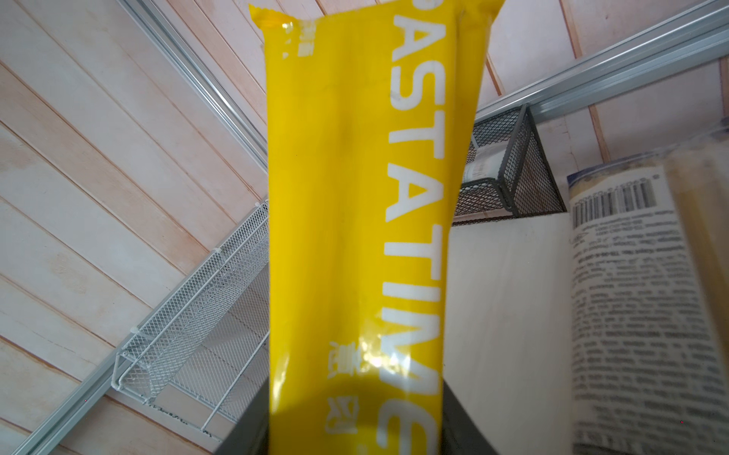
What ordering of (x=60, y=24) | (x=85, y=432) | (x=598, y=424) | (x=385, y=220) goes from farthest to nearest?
(x=60, y=24)
(x=85, y=432)
(x=598, y=424)
(x=385, y=220)

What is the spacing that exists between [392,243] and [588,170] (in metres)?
0.167

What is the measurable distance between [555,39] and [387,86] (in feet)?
0.914

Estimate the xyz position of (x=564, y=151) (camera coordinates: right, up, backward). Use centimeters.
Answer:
(24.7, 7.6, -28.7)

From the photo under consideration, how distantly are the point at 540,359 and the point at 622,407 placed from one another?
1.53 inches

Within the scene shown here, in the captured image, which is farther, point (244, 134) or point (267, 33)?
point (244, 134)

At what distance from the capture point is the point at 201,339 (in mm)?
357

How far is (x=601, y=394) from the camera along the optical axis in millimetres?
87

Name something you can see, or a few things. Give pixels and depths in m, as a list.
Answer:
- white-labelled bag (631, 294): 0.096 m
- yellow PASTATIME bag (355, 198): 0.064 m

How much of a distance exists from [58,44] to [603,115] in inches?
28.91

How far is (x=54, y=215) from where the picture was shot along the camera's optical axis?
1.236 feet

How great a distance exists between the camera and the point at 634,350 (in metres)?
0.086

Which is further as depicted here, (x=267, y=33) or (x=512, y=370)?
(x=512, y=370)

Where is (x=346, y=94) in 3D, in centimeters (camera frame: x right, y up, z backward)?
(0.0, 3.1, -6.6)

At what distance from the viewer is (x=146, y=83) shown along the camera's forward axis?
0.458 m

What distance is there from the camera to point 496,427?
113 mm

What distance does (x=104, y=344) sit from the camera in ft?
1.301

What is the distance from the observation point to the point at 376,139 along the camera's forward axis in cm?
6.4
